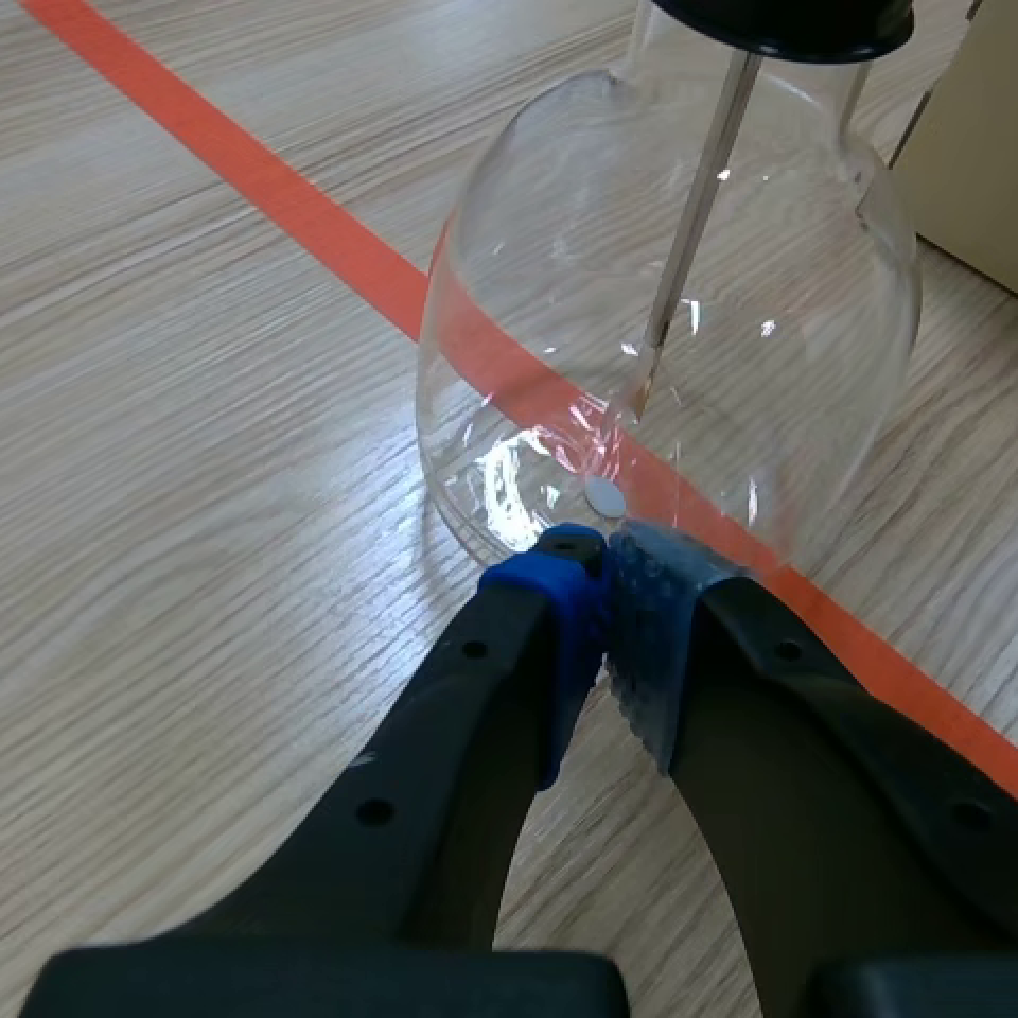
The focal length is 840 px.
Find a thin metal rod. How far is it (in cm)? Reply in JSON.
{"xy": [743, 64], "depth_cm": 10.7}
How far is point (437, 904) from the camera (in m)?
0.06
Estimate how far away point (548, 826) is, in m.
0.16
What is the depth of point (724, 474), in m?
0.15
